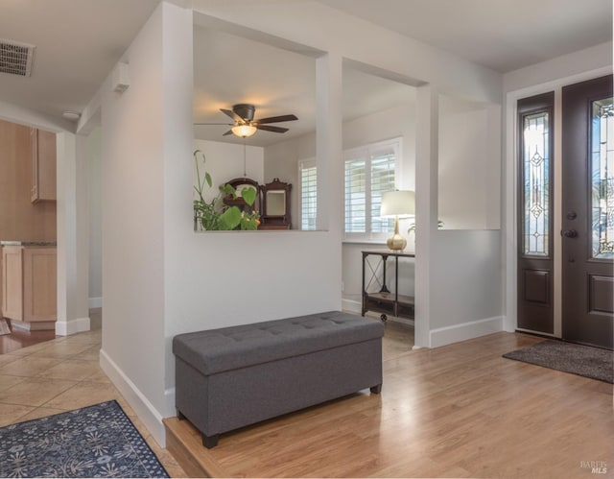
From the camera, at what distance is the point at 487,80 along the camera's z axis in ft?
13.6

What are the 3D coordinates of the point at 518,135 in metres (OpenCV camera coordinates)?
(2.08, -1.02, 4.16)

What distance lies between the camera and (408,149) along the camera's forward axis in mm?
4789

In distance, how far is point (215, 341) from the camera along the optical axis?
6.93 feet

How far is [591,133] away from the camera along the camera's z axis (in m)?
3.62

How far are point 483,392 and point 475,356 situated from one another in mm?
791

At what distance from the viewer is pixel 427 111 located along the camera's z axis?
366 cm

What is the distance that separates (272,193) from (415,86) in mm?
3557

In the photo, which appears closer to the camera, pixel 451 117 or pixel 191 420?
pixel 191 420

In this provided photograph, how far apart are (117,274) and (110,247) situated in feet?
0.91

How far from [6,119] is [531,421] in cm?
497

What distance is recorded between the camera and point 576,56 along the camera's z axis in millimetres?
3752

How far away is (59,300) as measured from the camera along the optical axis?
4707mm

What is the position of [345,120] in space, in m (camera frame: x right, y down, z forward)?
(0.51, -1.58, 5.61)

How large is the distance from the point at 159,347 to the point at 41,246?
354cm

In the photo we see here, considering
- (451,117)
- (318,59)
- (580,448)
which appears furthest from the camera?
(451,117)

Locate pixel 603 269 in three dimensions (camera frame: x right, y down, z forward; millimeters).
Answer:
(2483, 249, 3545)

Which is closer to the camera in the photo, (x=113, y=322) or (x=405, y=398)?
(x=405, y=398)

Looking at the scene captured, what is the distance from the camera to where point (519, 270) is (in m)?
4.19

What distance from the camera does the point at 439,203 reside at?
4.68 metres

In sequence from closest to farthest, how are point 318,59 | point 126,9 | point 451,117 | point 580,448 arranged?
point 580,448
point 126,9
point 318,59
point 451,117

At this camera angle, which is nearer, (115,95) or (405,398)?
(405,398)

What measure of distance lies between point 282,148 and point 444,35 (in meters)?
3.80
